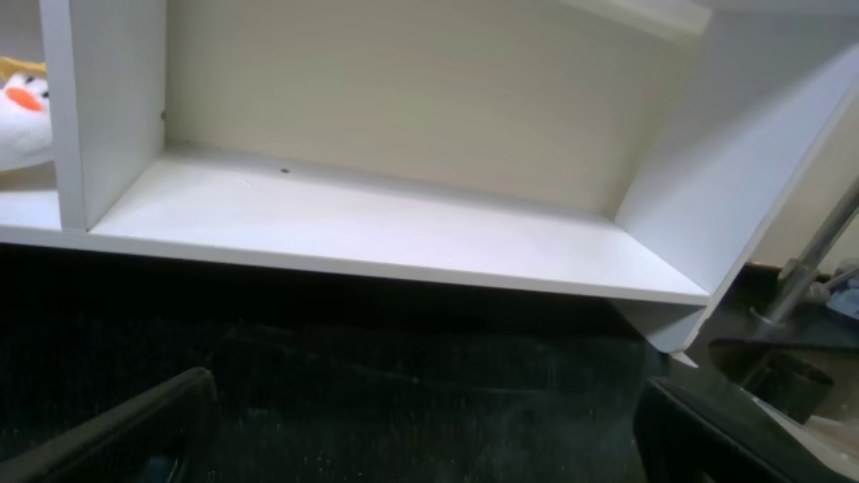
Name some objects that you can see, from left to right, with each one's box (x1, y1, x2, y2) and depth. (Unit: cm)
1. white shelf: [0, 164, 60, 231]; 27.2 cm
2. white shelf: [91, 150, 709, 305]; 35.4 cm
3. metal faucet: [752, 177, 859, 327]; 58.2 cm

